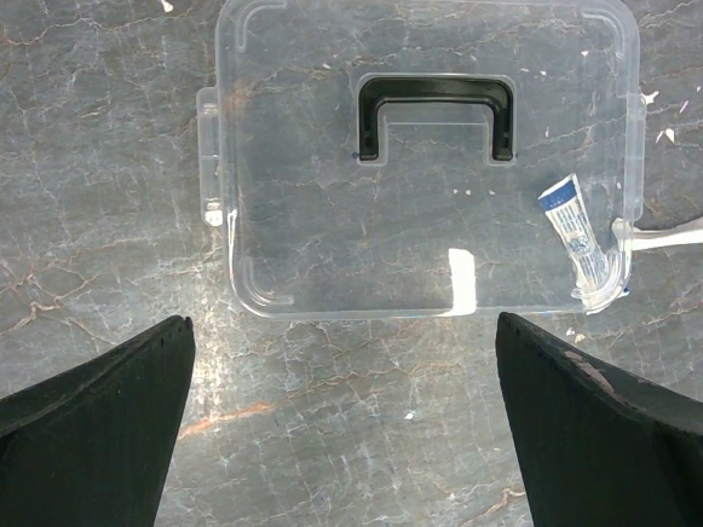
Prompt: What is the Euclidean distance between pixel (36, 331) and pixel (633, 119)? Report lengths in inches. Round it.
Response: 14 inches

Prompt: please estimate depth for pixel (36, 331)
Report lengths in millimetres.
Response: 275 millimetres, roughly.

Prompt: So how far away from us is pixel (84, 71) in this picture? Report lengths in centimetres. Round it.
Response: Looks like 26 centimetres.

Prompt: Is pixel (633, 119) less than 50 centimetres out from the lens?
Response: Yes

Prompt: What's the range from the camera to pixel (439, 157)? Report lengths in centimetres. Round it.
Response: I'd estimate 29 centimetres.

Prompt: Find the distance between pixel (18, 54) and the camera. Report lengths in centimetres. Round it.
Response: Estimated at 26 centimetres.

